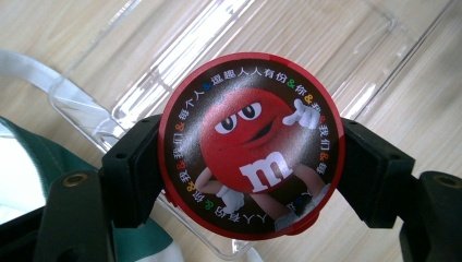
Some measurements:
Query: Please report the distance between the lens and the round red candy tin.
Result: Approximately 77 mm.
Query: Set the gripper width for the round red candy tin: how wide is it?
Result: Approximately 62 mm.
